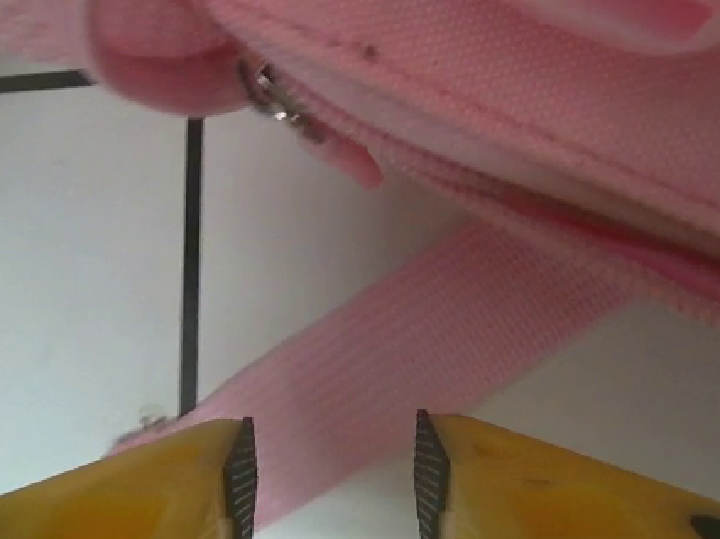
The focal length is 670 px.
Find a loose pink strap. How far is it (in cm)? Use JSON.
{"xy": [457, 335], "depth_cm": 11.3}
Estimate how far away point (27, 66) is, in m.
0.15
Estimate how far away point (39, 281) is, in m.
0.14
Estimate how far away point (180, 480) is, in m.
0.07
